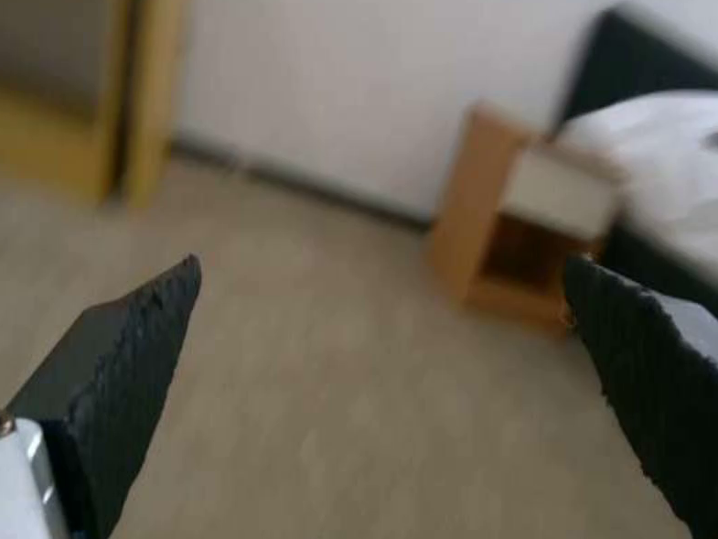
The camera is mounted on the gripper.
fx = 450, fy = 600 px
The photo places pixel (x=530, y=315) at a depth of 1.3m.
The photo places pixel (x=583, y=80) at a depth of 1.6m.
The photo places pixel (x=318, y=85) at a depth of 1.5m.
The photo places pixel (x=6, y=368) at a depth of 0.6m.
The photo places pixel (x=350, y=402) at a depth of 0.8m.
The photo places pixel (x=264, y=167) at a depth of 1.5m.
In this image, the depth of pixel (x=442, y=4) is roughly 1.5m.
